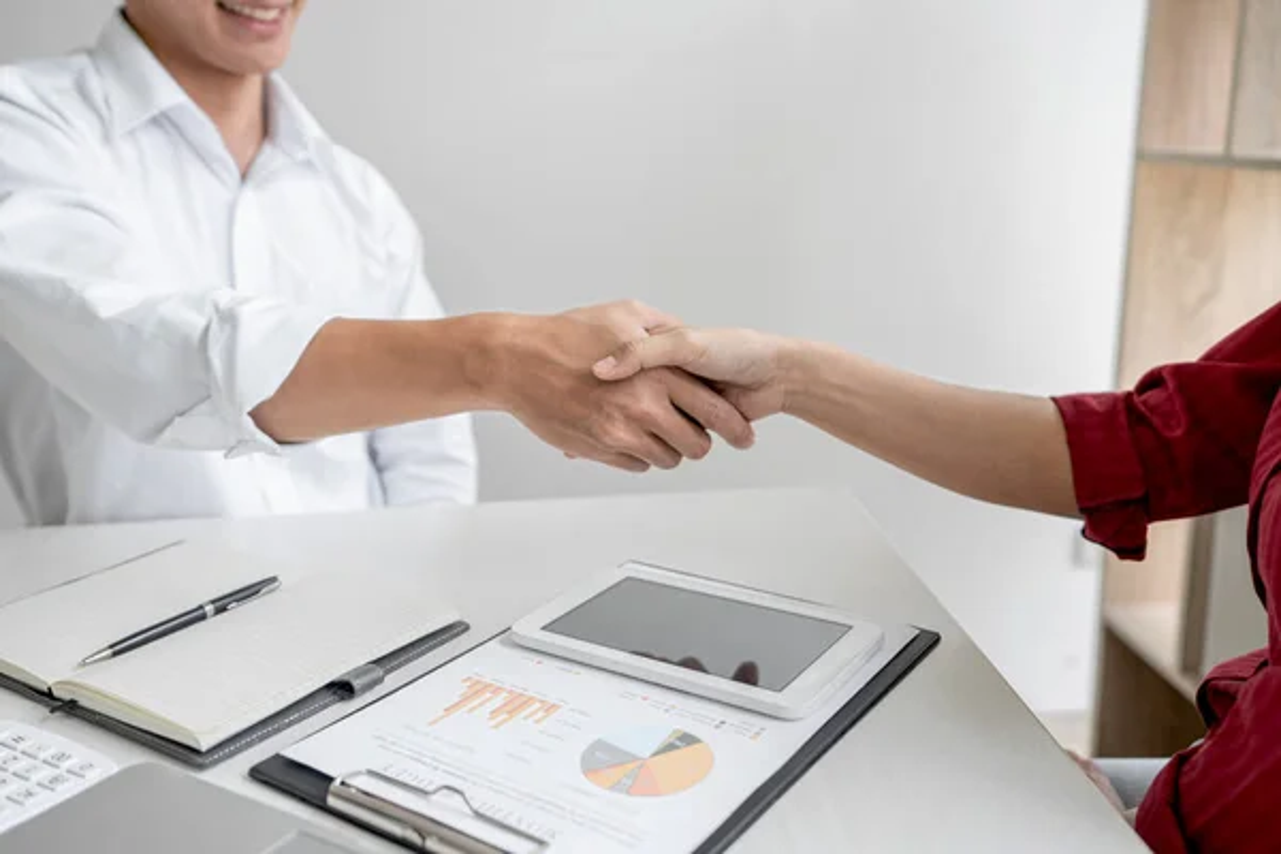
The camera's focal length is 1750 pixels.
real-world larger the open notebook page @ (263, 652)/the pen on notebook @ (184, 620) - the open notebook page
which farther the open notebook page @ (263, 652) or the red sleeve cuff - the red sleeve cuff
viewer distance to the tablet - 980 mm
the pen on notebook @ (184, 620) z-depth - 993 mm
